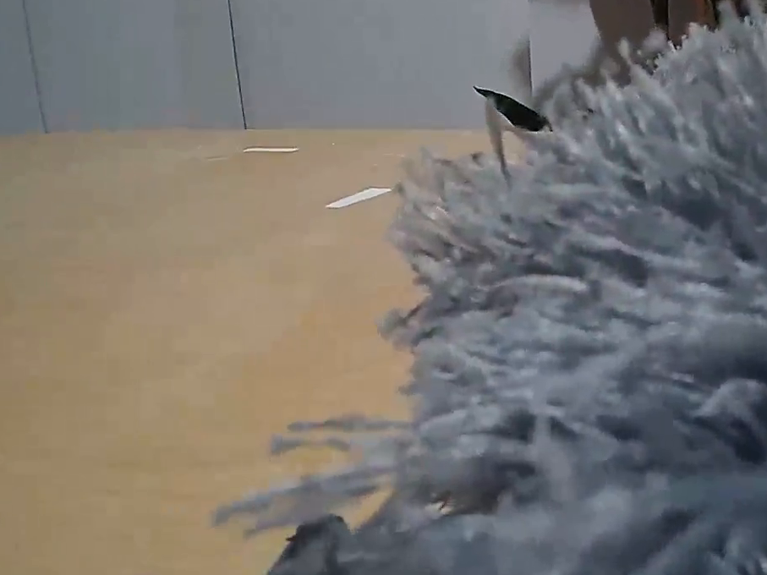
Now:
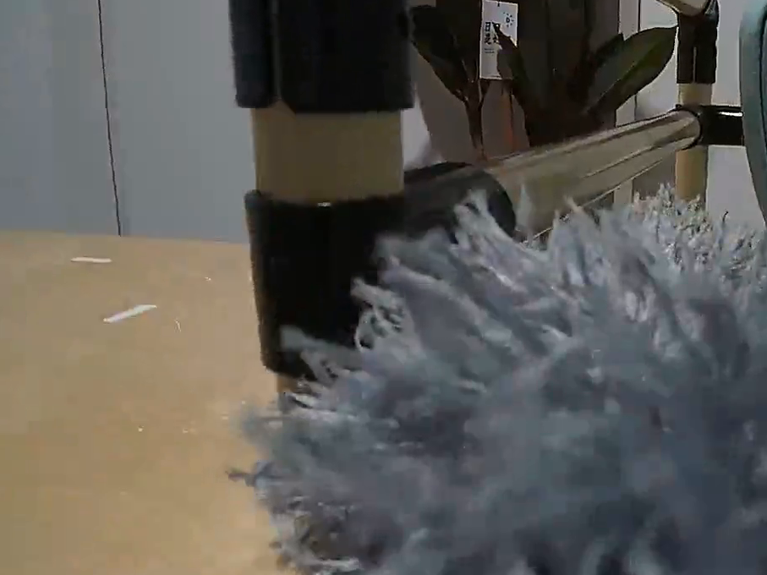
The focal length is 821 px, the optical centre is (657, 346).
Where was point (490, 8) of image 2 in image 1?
out of view
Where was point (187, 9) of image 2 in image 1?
out of view
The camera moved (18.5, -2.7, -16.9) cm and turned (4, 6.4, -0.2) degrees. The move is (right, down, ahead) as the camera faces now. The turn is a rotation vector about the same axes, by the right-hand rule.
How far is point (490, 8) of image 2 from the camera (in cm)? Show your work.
In image 1: out of view, so can't triangulate
Estimated depth ≈ 129.6 cm
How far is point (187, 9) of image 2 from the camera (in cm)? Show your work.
In image 1: out of view, so can't triangulate
Estimated depth ≈ 173.1 cm
